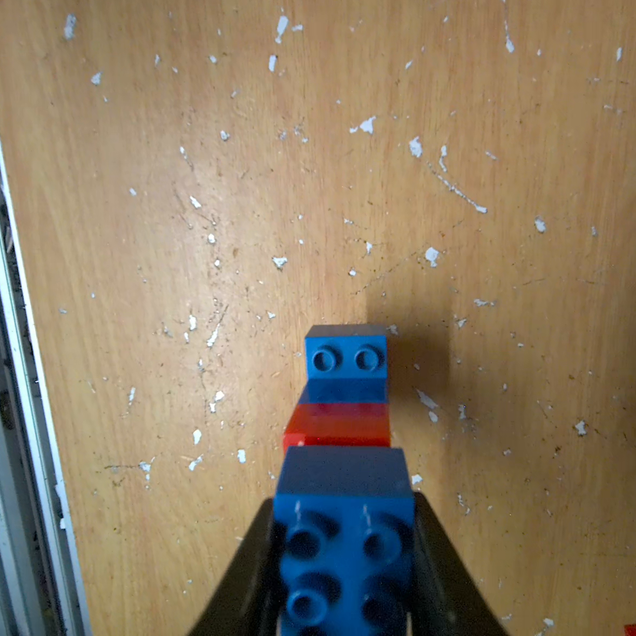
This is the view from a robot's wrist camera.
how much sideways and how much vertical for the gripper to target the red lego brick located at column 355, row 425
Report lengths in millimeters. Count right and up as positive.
[+6, +11]

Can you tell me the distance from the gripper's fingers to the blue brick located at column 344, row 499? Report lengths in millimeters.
22

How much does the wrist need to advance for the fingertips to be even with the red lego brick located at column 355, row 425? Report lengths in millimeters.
19

